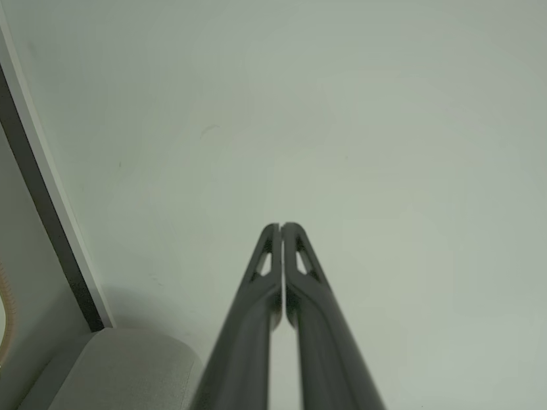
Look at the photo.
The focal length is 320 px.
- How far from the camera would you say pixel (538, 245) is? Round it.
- 65 centimetres.
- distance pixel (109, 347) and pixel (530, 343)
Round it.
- 101 centimetres.
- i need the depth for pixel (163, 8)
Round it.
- 47 centimetres.
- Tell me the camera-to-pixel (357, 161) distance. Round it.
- 58 centimetres.
